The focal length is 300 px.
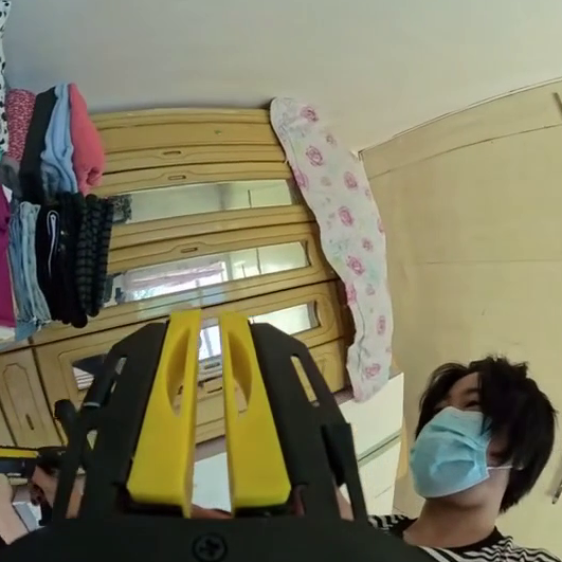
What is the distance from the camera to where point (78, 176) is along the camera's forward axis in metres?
0.844

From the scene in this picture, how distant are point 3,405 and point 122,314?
803 mm

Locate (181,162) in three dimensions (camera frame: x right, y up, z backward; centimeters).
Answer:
(-47.9, 62.1, -141.0)

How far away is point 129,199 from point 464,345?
2.873m

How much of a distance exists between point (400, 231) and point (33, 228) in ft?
9.826

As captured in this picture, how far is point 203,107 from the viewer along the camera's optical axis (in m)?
1.554

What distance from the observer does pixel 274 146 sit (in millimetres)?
1704

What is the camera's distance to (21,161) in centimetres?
66.4

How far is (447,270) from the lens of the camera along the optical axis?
2.565m

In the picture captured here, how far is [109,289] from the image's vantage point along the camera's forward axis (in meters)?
1.268

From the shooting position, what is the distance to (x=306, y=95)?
5.619ft

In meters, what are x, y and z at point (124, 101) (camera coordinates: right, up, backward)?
(-0.723, 0.946, -1.221)

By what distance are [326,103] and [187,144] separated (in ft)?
3.348

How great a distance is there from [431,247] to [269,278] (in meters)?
1.795

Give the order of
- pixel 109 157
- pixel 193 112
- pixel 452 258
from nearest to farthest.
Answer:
pixel 109 157 < pixel 193 112 < pixel 452 258

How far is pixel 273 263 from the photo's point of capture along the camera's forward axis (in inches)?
68.65

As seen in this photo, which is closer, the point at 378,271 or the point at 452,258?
the point at 378,271

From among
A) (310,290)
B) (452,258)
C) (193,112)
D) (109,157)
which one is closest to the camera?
(109,157)

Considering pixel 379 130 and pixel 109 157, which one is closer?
pixel 109 157

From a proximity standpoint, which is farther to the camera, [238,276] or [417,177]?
[417,177]

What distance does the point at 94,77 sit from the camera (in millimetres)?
956

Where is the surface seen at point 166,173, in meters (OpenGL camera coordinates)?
(-0.544, 0.557, -1.369)

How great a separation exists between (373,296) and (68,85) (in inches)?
75.30
